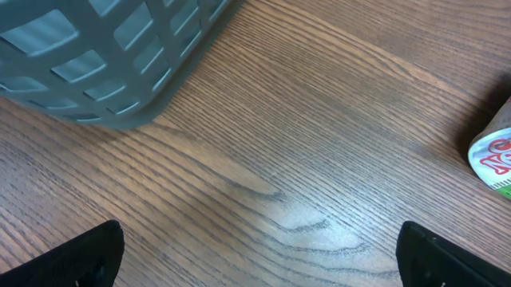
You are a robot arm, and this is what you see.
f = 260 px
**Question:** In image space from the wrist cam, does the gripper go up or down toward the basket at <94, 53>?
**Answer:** up

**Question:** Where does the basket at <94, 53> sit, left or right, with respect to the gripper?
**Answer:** left

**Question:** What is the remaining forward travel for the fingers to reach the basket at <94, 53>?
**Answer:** 0.053 m

